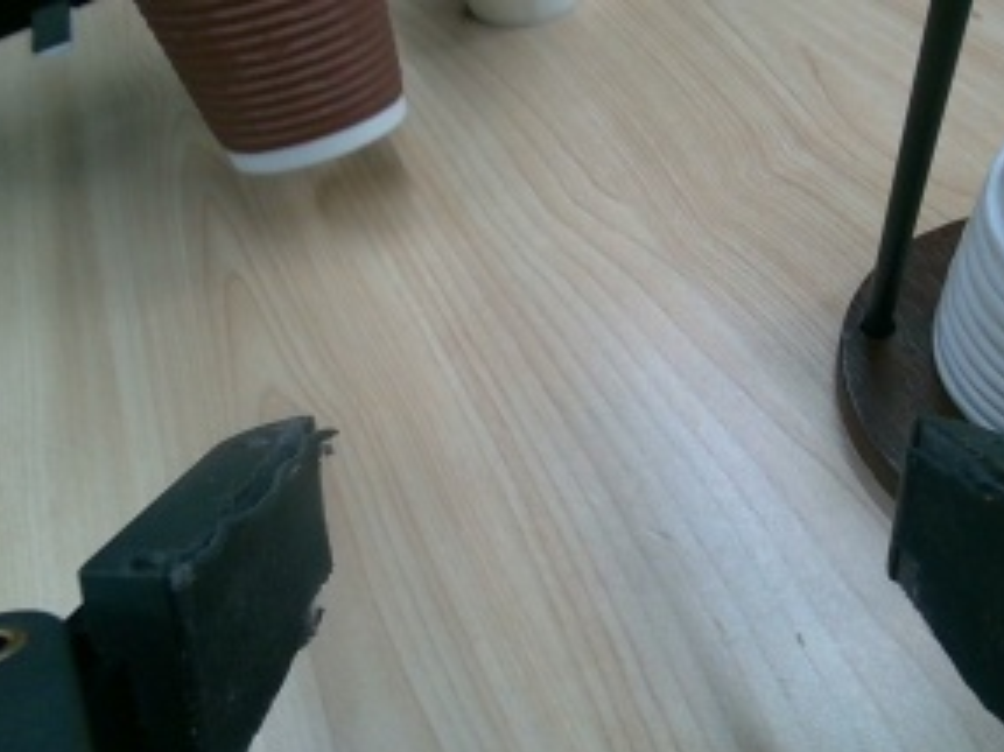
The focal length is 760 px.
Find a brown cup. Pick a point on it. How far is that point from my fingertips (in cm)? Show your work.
Where the fingertips would meet: at (607, 463), depth ~ 11.2 cm
Brown cup: at (285, 61), depth ~ 21.3 cm
Ahead = object depth - fingertip depth = 21.3 - 11.2 = 10.1 cm
Right of the fingertips ~ -8.3 cm
Down from the fingertips ~ -10.7 cm
Total distance = sqrt(ahead**2 + right**2 + down**2) = sqrt(10.1**2 + (-8.3)**2 + (-10.7)**2) = 16.9 cm
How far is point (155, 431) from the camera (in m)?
0.235
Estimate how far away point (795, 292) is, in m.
0.222
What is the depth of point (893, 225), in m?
0.165
